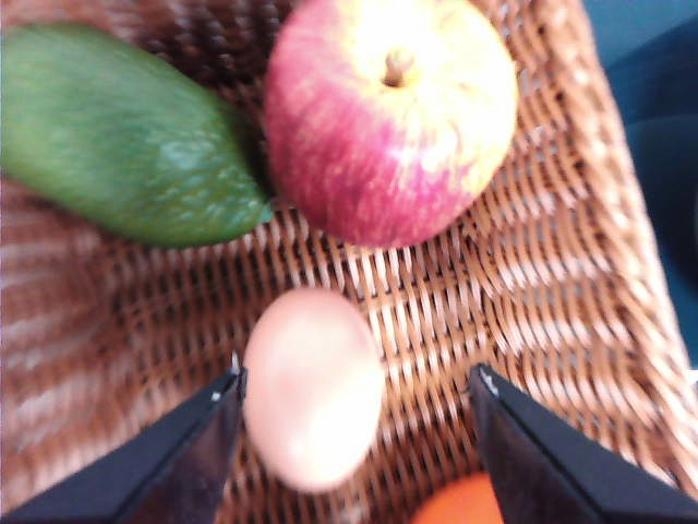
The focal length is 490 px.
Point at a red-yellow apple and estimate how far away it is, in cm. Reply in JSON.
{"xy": [392, 115], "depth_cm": 11.6}
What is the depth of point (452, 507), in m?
0.152
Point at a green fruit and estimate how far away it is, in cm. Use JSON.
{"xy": [121, 131], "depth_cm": 12.5}
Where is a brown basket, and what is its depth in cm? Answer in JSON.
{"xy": [567, 251], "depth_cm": 15.7}
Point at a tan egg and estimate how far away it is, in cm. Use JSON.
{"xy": [313, 386], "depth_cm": 14.1}
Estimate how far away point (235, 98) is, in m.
0.179
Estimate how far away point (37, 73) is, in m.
0.120
